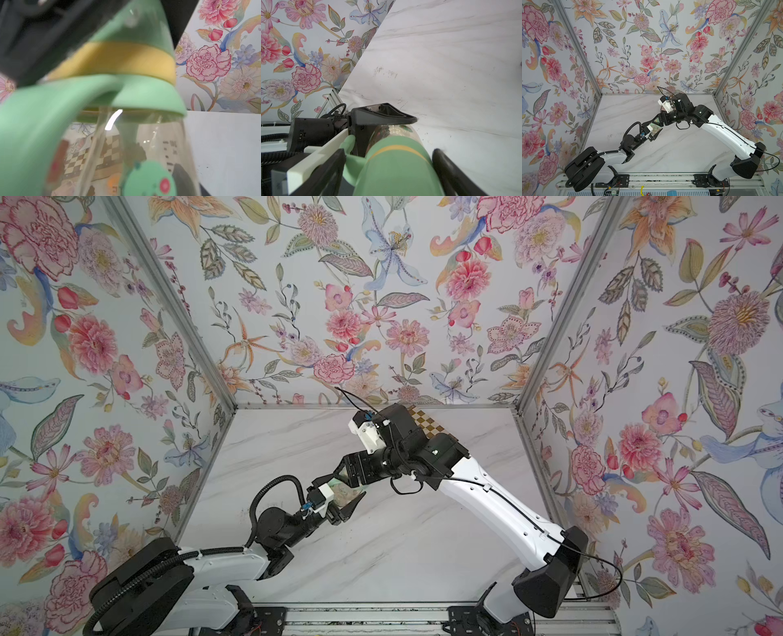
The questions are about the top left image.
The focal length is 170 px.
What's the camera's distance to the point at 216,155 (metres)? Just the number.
0.453
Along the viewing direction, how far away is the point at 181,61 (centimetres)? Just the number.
70.5
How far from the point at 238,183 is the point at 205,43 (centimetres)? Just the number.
43.5
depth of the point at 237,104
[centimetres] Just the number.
65.5
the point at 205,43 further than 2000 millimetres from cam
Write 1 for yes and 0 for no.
0
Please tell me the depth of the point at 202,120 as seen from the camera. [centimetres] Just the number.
60.1
